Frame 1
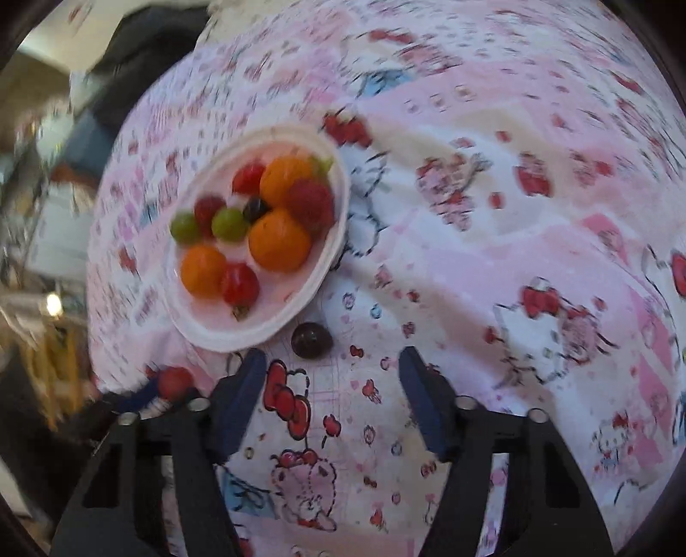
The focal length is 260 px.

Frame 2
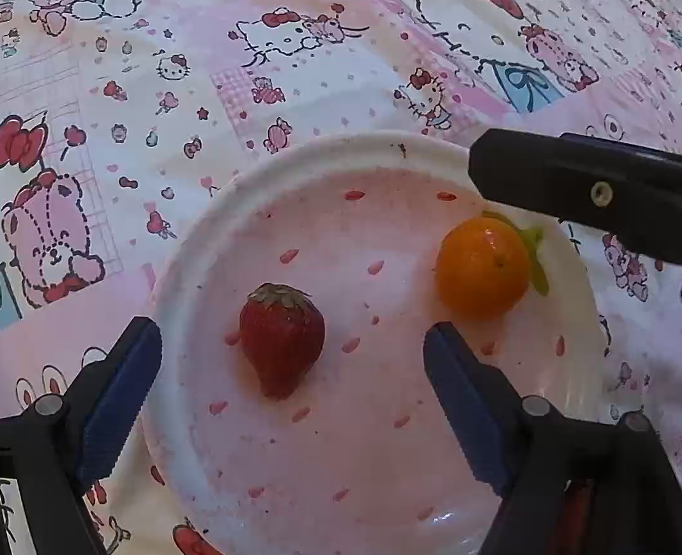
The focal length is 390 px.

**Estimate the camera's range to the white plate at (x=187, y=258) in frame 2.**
roughly 14.1 centimetres

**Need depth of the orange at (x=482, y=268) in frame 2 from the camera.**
roughly 15.2 centimetres

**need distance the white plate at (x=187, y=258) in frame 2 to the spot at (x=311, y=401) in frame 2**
roughly 7.7 centimetres

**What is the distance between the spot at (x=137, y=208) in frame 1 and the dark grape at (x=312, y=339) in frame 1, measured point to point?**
roughly 34.2 centimetres

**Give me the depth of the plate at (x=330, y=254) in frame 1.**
roughly 15.3 centimetres

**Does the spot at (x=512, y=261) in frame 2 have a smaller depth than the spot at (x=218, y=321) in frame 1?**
yep

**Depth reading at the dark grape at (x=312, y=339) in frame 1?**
roughly 15.9 centimetres

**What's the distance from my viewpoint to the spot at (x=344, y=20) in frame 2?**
roughly 19.8 centimetres

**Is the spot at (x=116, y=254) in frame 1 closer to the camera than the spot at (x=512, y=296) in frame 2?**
nope

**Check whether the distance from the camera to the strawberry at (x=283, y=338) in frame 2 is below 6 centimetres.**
nope

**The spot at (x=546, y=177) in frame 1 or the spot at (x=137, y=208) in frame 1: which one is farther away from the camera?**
the spot at (x=137, y=208) in frame 1

